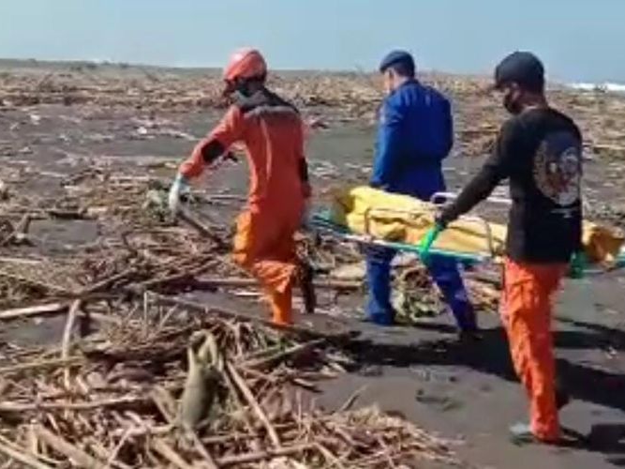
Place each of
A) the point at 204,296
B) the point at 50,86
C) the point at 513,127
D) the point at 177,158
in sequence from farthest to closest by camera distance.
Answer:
the point at 50,86 > the point at 177,158 > the point at 204,296 > the point at 513,127

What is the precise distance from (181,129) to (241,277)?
43.0 feet

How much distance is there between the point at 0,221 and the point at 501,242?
5.83 m

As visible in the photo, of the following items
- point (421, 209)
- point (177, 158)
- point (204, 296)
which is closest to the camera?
point (421, 209)

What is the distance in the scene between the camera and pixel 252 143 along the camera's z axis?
8.45 m

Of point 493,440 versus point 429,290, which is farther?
point 429,290

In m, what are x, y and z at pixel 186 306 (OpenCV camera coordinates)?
(-0.80, 0.46, 8.65)

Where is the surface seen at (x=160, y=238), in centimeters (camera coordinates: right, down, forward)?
(-130, 4, 1169)

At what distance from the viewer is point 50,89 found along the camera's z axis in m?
31.1

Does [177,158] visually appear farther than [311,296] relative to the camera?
Yes

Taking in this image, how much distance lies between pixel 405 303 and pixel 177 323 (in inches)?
82.1

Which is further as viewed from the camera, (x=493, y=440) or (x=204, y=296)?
(x=204, y=296)

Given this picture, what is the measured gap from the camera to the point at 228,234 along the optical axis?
461 inches

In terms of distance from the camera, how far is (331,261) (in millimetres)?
11197

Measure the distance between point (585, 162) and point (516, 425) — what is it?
13138 millimetres

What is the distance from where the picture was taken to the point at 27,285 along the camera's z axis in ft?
31.6

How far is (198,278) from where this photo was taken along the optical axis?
10.4m

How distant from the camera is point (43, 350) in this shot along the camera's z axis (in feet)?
26.9

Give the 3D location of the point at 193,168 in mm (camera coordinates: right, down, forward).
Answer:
(-741, -412, 8486)

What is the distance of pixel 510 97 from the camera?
23.0 feet

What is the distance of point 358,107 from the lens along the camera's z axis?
2879 centimetres

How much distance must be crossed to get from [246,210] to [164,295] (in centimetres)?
137

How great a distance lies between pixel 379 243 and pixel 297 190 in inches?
24.6
